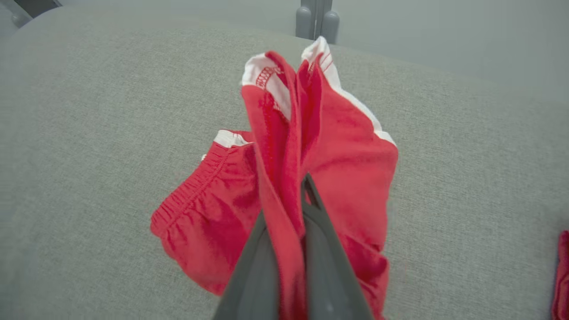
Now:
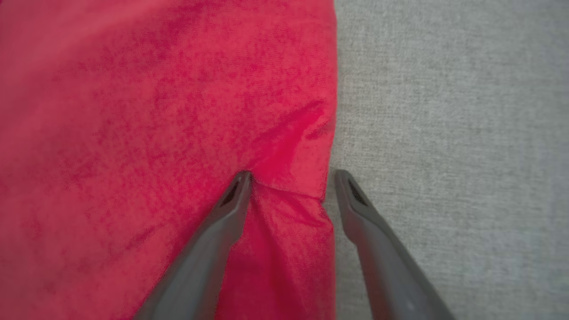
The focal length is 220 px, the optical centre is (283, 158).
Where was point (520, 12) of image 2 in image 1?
[468, 171]
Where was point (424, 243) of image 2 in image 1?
[404, 281]
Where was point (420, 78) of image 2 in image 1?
[411, 197]
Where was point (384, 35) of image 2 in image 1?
[396, 171]
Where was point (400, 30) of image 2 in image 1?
[404, 169]
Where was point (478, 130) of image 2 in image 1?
[436, 229]
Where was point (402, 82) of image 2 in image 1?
[402, 197]
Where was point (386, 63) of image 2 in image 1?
[396, 186]
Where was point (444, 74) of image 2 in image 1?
[423, 198]
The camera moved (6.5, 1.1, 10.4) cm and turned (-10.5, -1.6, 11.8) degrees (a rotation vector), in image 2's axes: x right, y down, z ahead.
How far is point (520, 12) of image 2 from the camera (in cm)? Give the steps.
In image 1: (468, 171)
Lens distortion: too large to triangulate
Estimated depth ≈ 10.7 cm
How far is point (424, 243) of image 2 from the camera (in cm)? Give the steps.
In image 1: (404, 281)
Lens distortion: small
Without the rotation = (404, 281) rotated by (10.5, 1.6, -11.8) degrees = (421, 209)
Disparity in y = 209 − 243 = -34 px
Pixels from centre = 209 − 158 = 51 px
Depth = (focal length × move down − pixels from centre × move ahead) ÷ disparity = (220 × 1.1 − 51 × 10.4) ÷ (-34) = (242 − 530.4) ÷ (-34) = -288.4 ÷ (-34) = 8.5 cm
